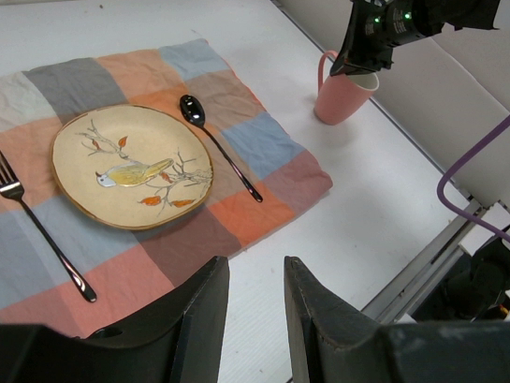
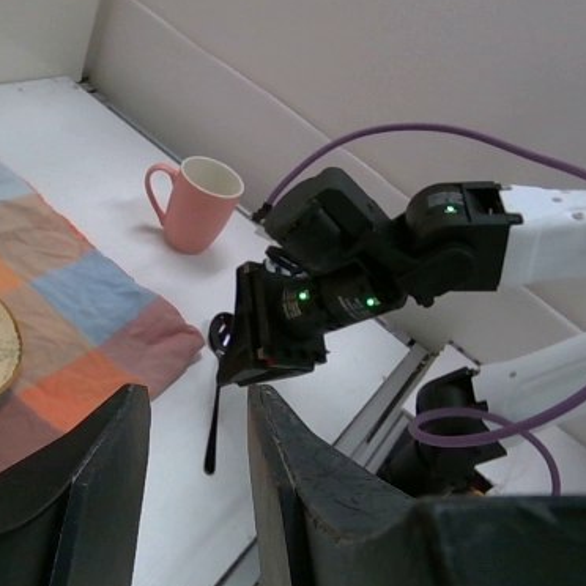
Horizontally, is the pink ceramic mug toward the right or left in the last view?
left
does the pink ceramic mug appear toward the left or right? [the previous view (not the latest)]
right
